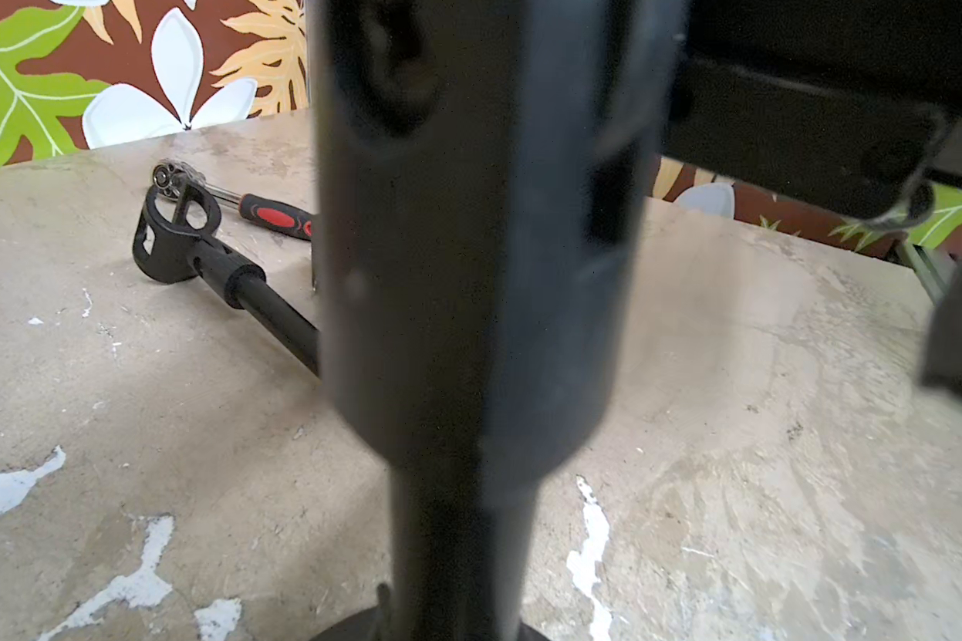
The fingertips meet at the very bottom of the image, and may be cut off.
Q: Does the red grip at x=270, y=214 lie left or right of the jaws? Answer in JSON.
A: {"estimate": "left"}
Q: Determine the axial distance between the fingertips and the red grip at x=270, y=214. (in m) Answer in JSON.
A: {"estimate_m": 0.311}
